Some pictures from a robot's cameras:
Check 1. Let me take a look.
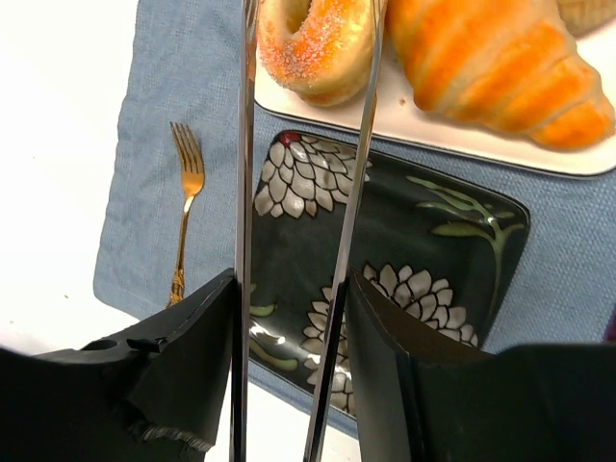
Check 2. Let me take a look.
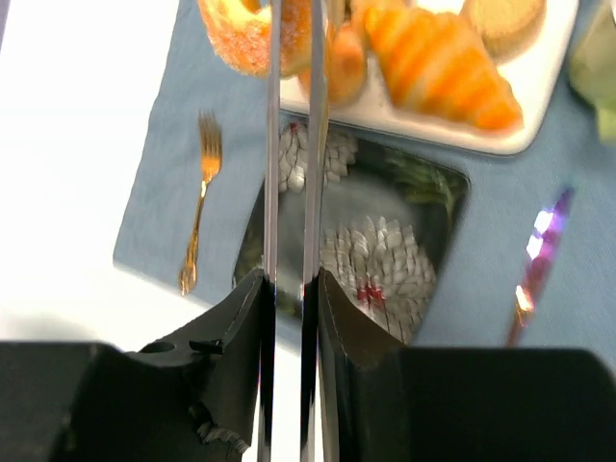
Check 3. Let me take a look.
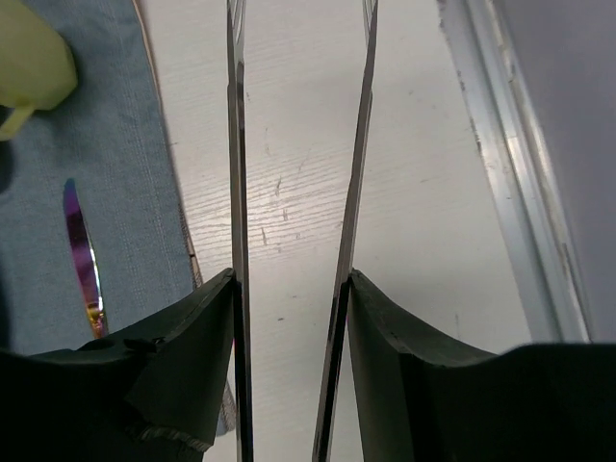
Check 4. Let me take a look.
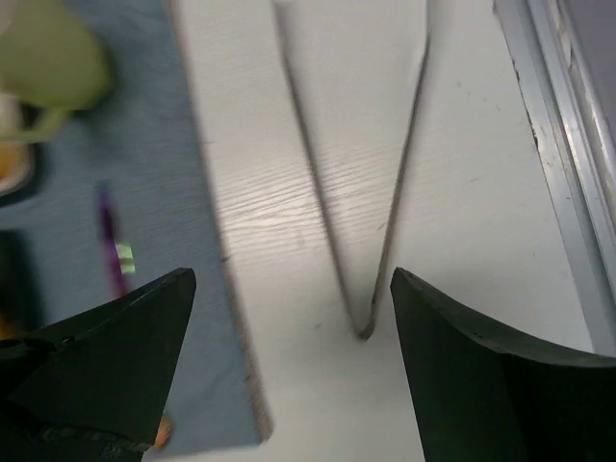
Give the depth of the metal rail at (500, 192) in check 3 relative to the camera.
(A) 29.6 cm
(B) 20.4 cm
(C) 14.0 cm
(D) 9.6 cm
A

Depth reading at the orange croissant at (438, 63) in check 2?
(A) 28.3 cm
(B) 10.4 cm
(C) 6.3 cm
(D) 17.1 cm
A

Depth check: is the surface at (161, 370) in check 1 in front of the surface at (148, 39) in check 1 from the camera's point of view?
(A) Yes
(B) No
A

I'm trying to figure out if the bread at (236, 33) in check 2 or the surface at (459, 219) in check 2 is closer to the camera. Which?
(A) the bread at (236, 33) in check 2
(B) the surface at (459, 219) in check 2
A

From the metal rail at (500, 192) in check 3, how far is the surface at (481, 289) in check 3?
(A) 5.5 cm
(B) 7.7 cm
B

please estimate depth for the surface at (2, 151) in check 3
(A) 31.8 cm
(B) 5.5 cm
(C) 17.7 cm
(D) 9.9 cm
A

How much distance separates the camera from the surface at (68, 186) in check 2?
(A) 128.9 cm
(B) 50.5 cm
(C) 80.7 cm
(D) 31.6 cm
B

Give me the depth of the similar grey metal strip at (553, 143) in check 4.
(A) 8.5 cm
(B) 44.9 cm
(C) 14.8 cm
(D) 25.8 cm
D

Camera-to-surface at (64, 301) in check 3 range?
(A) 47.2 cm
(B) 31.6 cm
B

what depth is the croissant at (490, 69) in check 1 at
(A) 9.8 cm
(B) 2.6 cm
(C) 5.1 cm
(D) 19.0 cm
D

